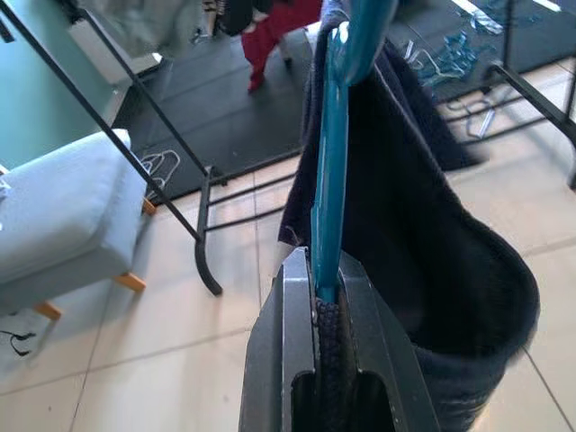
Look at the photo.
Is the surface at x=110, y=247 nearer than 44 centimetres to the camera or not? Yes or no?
No
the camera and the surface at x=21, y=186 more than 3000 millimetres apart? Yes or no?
No
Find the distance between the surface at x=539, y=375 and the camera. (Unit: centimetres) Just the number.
68.3
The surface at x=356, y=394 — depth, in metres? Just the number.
0.065
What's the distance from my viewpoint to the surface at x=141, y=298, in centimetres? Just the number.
111.0
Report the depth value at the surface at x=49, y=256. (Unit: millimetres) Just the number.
895
